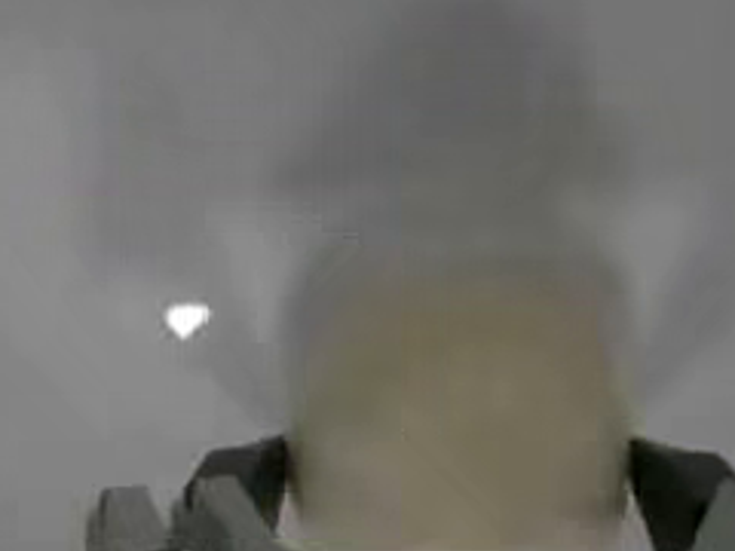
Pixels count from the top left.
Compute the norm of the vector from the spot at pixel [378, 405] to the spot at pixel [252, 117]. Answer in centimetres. Somewhere around 7.2 cm.
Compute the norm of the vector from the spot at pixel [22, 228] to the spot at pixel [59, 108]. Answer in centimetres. Somewhere around 2.8 cm.
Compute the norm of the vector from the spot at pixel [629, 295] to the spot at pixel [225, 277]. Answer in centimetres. Somewhere around 9.7 cm.
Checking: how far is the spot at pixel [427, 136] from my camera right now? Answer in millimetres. 238 mm or so.
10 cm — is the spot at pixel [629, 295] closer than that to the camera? No
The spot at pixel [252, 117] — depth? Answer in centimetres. It's 23.5 cm away.
